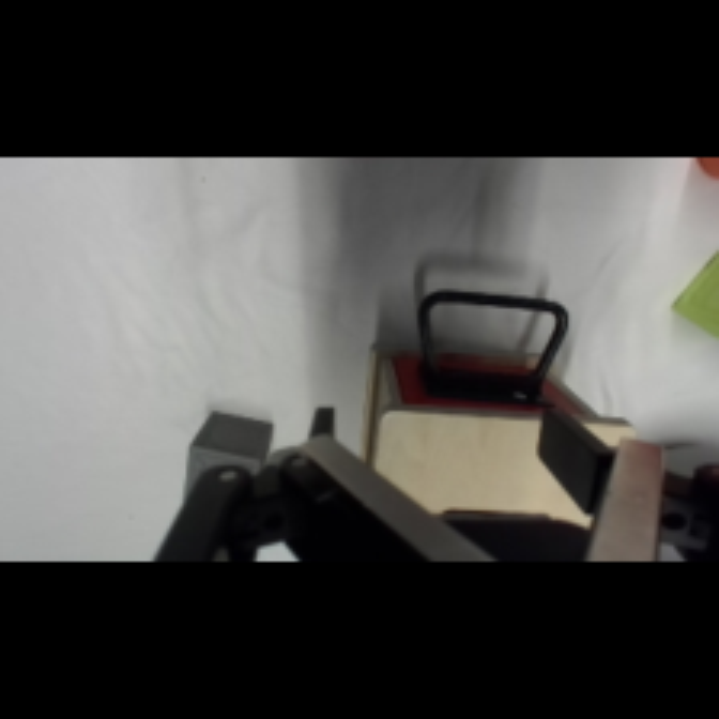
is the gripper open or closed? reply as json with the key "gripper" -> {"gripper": "open"}
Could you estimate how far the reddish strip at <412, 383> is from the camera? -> 10.7 in.
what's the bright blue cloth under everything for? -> the cloth is white, not blue
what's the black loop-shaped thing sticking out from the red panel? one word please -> handle
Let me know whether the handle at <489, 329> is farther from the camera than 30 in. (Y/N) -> N.
